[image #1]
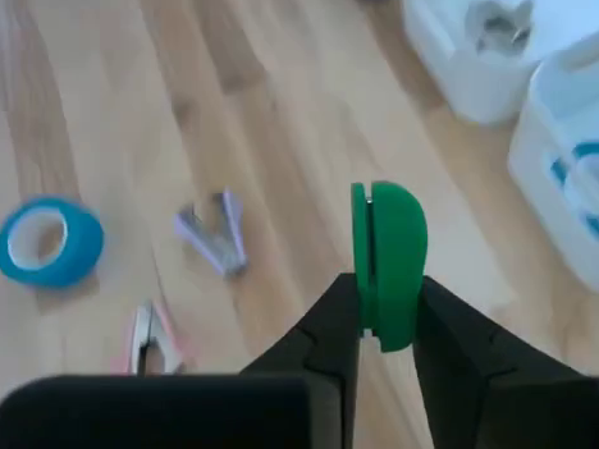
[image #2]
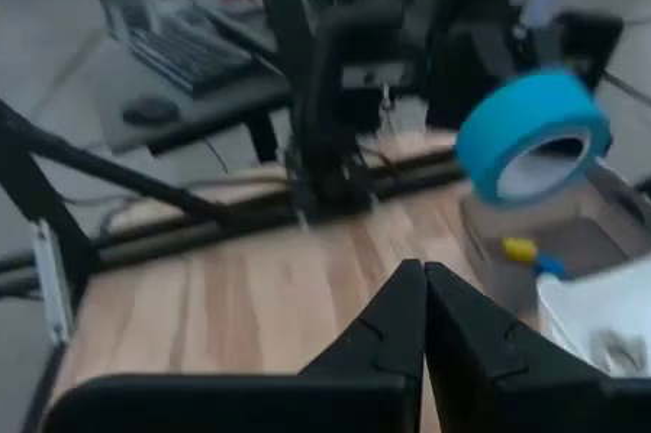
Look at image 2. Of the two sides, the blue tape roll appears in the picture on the right.
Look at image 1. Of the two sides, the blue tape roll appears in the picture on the left.
